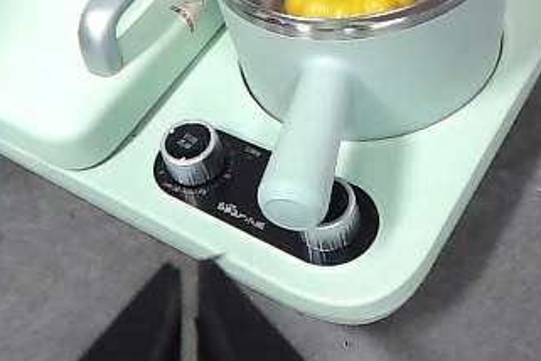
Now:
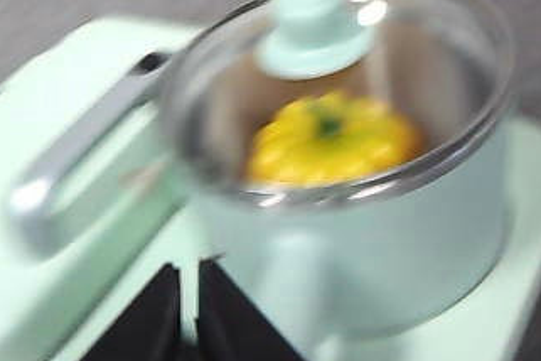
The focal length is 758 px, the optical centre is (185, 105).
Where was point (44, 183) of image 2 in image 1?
[112, 8]
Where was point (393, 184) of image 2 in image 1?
[404, 19]
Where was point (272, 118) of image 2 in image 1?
out of view
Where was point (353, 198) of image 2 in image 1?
[370, 28]
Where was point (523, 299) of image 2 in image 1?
[504, 112]
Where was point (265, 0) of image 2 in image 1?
out of view
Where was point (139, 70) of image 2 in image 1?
out of view
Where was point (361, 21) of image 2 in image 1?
out of view
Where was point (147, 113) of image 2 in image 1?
out of view
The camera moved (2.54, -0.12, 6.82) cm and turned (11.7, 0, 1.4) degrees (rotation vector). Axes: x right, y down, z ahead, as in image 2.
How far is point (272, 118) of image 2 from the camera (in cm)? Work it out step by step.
Same point in image 1: out of view, so can't triangulate
Depth ≈ 39.5 cm
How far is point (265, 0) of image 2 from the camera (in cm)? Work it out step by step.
Same point in image 1: out of view, so can't triangulate
Depth ≈ 40.1 cm
